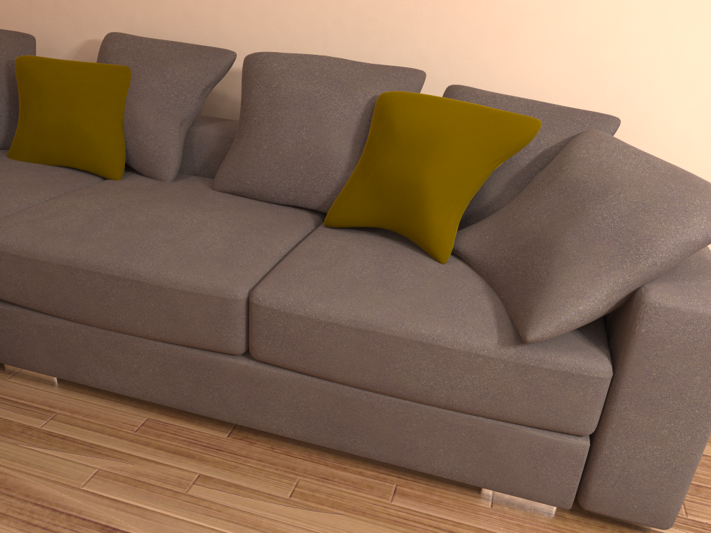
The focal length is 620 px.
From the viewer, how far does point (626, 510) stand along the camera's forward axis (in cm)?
171

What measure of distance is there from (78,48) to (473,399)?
2818 millimetres

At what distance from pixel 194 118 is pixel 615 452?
6.87 feet

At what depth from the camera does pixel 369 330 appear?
5.60ft

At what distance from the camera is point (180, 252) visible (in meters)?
1.95

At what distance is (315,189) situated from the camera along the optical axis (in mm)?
2363

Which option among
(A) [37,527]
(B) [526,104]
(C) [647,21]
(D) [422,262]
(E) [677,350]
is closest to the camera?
(E) [677,350]

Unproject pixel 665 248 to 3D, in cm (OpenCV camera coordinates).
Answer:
(75, -4, 149)

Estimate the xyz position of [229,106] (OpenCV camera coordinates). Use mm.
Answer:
(-644, -817, 3144)

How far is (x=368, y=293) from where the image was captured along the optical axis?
70.9 inches

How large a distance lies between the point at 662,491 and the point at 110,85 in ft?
8.29

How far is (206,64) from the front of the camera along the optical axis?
105 inches

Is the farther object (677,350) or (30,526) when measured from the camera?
(30,526)

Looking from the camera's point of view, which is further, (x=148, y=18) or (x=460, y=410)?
(x=148, y=18)

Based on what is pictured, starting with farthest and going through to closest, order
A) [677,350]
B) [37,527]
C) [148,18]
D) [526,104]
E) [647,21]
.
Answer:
[148,18] → [647,21] → [526,104] → [37,527] → [677,350]

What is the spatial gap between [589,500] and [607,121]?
1199 millimetres

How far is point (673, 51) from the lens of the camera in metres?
2.52

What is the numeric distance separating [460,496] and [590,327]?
64cm

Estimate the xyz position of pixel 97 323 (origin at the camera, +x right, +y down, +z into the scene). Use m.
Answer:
(-0.83, 0.18, 1.98)

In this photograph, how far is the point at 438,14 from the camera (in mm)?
2711

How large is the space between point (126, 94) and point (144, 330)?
4.05ft

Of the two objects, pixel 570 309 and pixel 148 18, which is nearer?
pixel 570 309

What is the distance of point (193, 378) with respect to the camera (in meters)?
1.96
